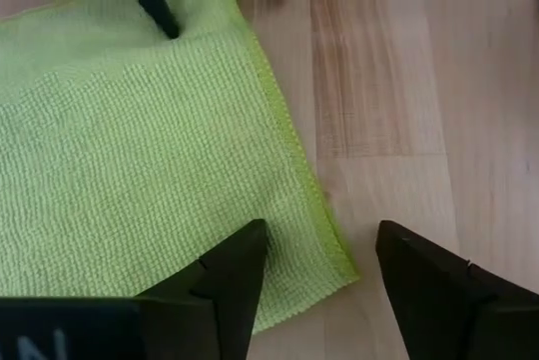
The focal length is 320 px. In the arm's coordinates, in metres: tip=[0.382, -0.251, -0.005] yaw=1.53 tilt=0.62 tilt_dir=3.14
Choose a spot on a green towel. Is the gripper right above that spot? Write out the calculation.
Green towel: at (136, 149)
Going straight down, the gripper lands at: (323, 239)
Gap right in the picture ≈ -0.066 m
Gap up in the picture ≈ 0.031 m
Picture right, in the arm's axes = (cos(yaw), sin(yaw)) = (cos(1.53), sin(1.53)) = (0.041, 0.999)
Picture up, in the arm's axes = (-sin(yaw), cos(yaw)) = (-0.999, 0.041)
Move = gap right × picture right + gap up × picture up = -0.066 × (0.041, 0.999) + 0.031 × (-0.999, 0.041) = (-0.034, -0.065) m
Target = tip + move = (0.382, -0.251) + (-0.034, -0.065) = (0.348, -0.316) m
Distance to move = √((-0.034)² + (-0.065)²) = 0.073 m
Lined up (within 0.02 m)? 0.073 ≥ 0.02, so no
